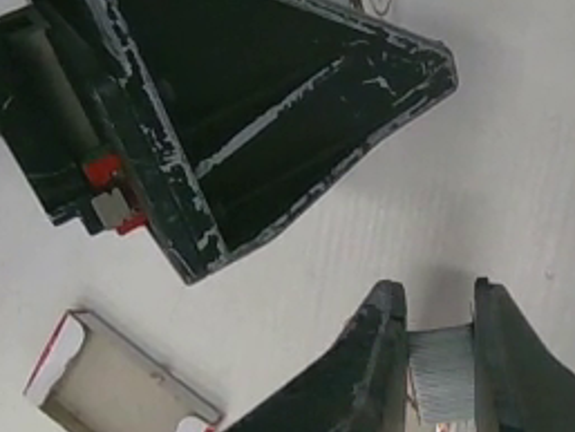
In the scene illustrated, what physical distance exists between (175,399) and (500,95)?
0.515ft

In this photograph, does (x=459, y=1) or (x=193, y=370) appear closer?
(x=459, y=1)

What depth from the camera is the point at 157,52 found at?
0.18 metres

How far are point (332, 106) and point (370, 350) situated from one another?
0.10m

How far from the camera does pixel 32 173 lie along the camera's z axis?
0.20m

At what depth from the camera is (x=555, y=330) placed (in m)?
0.26

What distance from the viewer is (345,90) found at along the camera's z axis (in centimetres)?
20.3

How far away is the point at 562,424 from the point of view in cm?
8.3

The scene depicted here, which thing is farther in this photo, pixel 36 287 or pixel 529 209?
pixel 36 287

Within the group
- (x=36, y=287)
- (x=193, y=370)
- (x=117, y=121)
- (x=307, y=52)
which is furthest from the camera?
(x=36, y=287)

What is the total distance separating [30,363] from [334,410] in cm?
28.3

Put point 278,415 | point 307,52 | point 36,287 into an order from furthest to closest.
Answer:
point 36,287 > point 307,52 > point 278,415

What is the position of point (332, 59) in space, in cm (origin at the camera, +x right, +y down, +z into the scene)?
(1.1, -3.5, 19.9)

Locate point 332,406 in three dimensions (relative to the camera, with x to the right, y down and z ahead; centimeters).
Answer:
(0.5, 2.0, 9.2)

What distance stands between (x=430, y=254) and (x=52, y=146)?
0.13 meters

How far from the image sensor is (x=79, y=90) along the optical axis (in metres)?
0.19

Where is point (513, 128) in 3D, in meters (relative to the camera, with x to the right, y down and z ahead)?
(0.071, -0.027, 0.266)

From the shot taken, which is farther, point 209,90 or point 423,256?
point 423,256

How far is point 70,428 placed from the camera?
33.9cm

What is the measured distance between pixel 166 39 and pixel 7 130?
3.9 cm

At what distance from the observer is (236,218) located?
0.19 metres

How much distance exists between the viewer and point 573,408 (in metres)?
0.09
